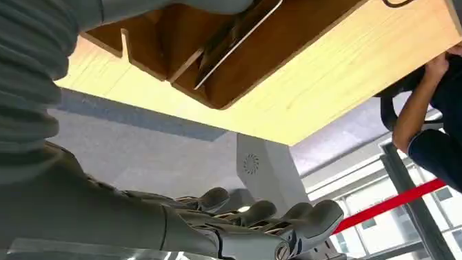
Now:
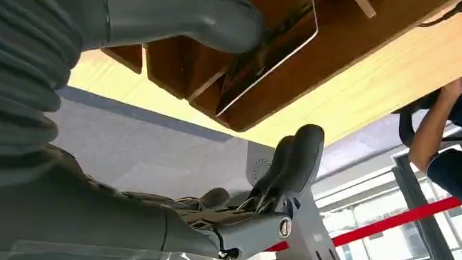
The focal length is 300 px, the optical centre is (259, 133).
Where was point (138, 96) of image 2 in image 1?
[121, 92]
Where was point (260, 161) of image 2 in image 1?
[249, 156]
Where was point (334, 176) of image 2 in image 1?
[324, 168]
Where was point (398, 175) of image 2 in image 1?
[386, 163]
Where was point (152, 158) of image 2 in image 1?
[141, 162]
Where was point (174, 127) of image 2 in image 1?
[161, 129]
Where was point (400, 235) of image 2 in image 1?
[392, 222]
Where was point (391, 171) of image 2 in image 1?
[379, 159]
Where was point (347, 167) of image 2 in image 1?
[336, 159]
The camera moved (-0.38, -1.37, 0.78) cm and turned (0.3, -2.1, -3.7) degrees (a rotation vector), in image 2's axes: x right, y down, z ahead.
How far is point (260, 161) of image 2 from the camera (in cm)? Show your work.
Same point in image 1: (249, 156)
Lens distortion: small
Corrected for the turn = (249, 156) rotated by (-0.3, 2.1, 3.7) degrees = (258, 157)
Shift in y = 157 − 161 = -4 px, too small to triangulate
Depth by eye ≈ 141.6 cm
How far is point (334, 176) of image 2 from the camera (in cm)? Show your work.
Same point in image 1: (324, 168)
Lens distortion: small
Corrected for the turn = (324, 168) rotated by (-0.3, 2.1, 3.7) degrees = (333, 174)
Shift in y = 174 − 176 = -2 px, too small to triangulate
Depth by eye ≈ 328.6 cm
